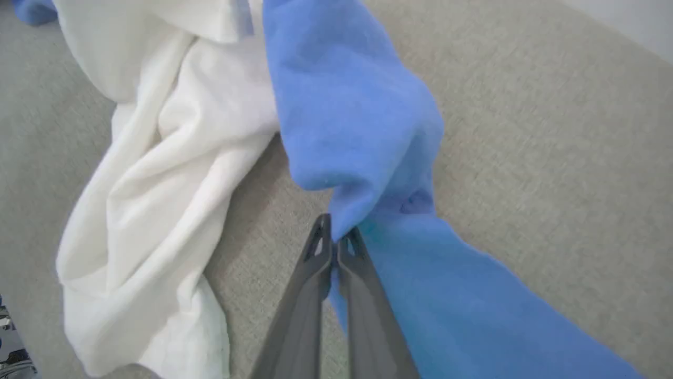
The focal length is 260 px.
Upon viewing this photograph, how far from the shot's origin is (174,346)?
0.413ft

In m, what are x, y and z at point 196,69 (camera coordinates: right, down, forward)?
(-0.079, -0.068, 0.146)

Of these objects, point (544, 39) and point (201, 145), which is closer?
point (201, 145)

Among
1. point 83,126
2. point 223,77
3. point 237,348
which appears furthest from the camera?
point 83,126

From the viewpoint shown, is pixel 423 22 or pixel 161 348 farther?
pixel 423 22

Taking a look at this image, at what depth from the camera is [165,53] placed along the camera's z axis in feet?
0.493

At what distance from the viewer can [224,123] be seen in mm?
142

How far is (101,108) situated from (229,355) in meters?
0.184

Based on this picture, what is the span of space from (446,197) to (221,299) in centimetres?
13.3

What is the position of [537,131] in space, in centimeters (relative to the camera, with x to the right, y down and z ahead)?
(12.8, -3.6, 16.1)

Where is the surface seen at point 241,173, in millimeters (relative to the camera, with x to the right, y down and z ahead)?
(-54, -9, 148)

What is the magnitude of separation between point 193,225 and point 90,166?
0.311 ft

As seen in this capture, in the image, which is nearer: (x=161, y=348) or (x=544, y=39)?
(x=161, y=348)

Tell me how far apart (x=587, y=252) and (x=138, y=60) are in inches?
11.09

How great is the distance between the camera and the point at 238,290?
135 millimetres

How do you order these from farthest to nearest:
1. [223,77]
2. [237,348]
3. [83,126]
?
1. [83,126]
2. [223,77]
3. [237,348]

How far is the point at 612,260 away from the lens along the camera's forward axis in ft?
0.441

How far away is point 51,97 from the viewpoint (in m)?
0.183

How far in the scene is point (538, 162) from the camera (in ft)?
0.505

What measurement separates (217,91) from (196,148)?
0.035 m

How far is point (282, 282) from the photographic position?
0.440ft

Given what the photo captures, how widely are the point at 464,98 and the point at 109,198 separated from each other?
0.217m

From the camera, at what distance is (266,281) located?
5.32 inches
